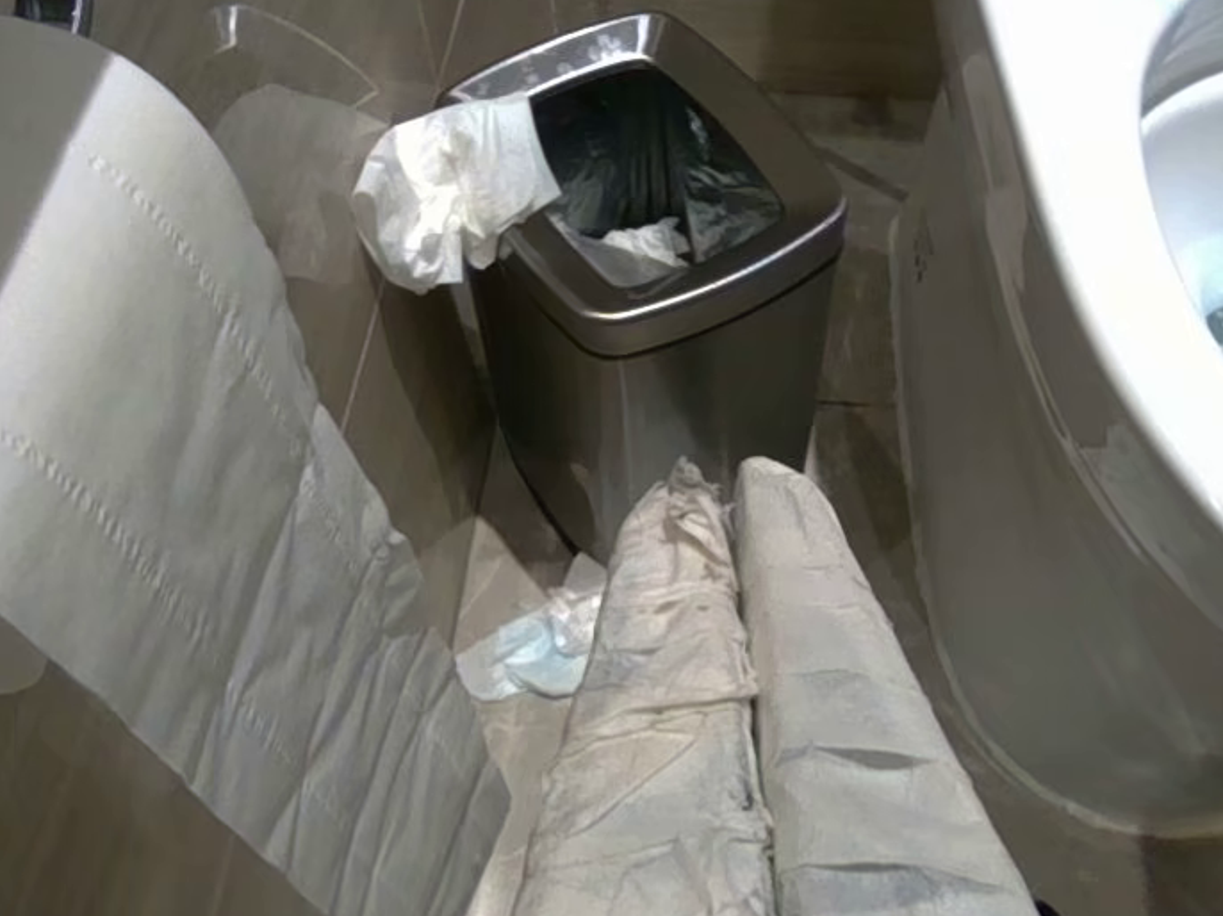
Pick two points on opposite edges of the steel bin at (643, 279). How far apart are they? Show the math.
Actual size ≈ 22.6 cm
Edges: (476, 315), (844, 236)
Apparent size = √((844 − 476)² + (315 − 236)²) = 376 px
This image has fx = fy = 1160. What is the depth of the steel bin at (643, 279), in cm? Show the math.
Distance = focal length × actual size / apparent size = 1160 × 22.6 / 376 = 69.7 cm
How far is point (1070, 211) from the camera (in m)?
0.459
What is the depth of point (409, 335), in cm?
71.8
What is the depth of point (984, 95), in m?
0.513
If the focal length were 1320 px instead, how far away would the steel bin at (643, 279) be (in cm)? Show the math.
Distance = focal length × actual size / apparent size = 1320 × 22.6 / 376 = 79.3 cm
